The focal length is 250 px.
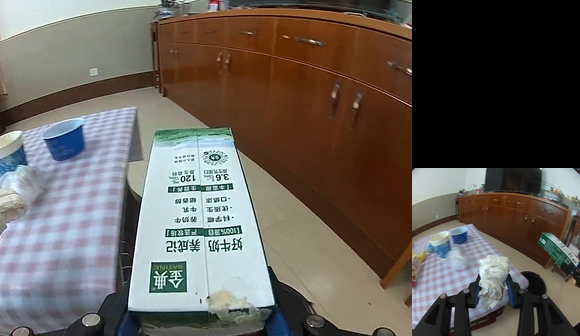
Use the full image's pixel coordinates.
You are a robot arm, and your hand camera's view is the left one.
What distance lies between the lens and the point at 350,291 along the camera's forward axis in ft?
2.062

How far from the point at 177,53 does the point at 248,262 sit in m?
1.983

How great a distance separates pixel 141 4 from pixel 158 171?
2850 mm

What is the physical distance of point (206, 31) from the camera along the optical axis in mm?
1352

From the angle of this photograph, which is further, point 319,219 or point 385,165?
point 319,219

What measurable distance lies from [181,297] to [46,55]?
2.884 m

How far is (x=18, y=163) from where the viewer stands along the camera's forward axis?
0.306 m

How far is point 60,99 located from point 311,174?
261.2 cm

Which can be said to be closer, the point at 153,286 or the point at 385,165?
the point at 153,286

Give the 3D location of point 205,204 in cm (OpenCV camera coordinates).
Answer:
(0.0, 1.7, 11.2)

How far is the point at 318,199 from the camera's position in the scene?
0.904 meters

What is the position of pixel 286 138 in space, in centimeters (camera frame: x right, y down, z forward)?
(33.3, -12.7, 100.9)

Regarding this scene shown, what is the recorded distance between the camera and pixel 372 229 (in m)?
0.676

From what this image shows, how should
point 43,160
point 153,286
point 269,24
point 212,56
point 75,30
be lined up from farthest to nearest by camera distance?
point 75,30 → point 212,56 → point 269,24 → point 43,160 → point 153,286

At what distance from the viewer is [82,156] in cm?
40.2

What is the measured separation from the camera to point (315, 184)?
902 mm

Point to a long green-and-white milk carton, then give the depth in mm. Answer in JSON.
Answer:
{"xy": [199, 227], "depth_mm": 102}

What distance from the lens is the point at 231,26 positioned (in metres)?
1.127
